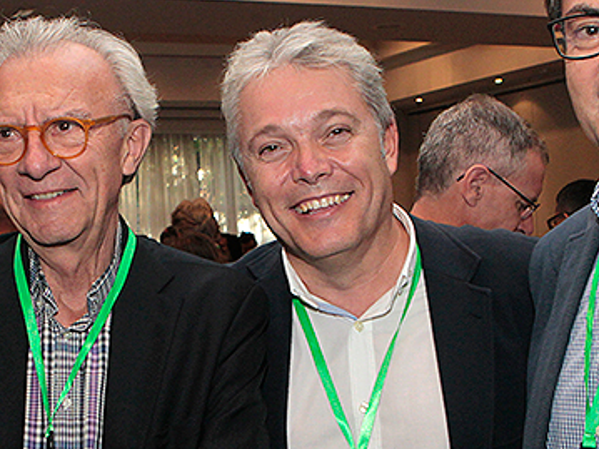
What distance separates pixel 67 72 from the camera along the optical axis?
74.5 inches

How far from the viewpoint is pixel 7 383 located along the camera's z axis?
181 centimetres

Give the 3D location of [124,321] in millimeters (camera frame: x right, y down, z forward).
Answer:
(-347, 192, 1865)

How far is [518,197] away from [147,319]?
233cm

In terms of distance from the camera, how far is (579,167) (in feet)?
38.7

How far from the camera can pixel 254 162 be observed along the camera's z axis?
6.83 feet

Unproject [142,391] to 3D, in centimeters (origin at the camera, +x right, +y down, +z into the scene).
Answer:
(-30, 32, 180)

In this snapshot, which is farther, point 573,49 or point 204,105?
point 204,105

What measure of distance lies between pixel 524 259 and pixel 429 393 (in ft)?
1.42

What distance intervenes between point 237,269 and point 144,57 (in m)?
11.1

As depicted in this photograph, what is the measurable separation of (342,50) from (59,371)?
2.96 feet

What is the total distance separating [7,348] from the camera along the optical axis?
1.83 metres

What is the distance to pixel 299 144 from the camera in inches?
79.3

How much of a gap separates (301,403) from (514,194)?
204 cm

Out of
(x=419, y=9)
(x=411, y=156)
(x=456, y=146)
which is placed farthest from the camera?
(x=411, y=156)

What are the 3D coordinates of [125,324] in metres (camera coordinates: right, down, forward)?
(-0.34, 0.20, 1.86)

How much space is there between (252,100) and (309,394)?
64 centimetres

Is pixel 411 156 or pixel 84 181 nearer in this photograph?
pixel 84 181

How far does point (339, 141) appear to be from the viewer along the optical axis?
6.68 ft

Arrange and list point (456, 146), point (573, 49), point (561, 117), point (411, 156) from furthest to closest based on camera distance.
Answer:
1. point (411, 156)
2. point (561, 117)
3. point (456, 146)
4. point (573, 49)

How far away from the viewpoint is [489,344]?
81.7 inches

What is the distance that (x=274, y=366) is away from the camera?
2.08m

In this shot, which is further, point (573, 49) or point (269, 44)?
point (269, 44)
